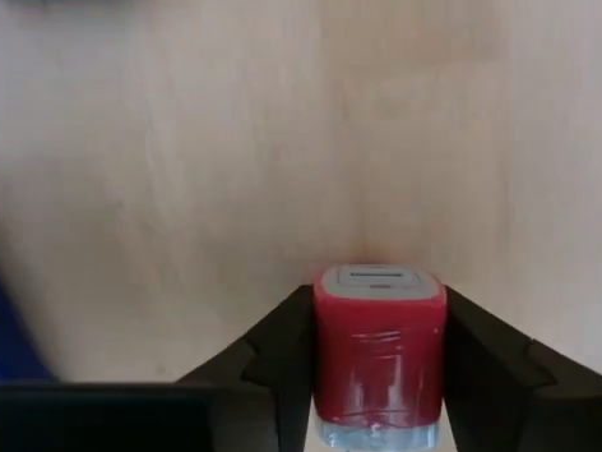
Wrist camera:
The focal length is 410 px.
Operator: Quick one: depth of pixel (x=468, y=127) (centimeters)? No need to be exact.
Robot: 11 centimeters
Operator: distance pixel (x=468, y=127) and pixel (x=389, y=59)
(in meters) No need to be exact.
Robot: 0.03 meters
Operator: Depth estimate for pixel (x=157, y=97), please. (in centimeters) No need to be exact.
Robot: 11 centimeters
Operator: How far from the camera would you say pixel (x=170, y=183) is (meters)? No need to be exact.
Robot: 0.11 meters
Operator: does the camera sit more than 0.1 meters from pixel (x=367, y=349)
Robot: nope
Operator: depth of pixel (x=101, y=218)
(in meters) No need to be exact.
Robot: 0.11 meters
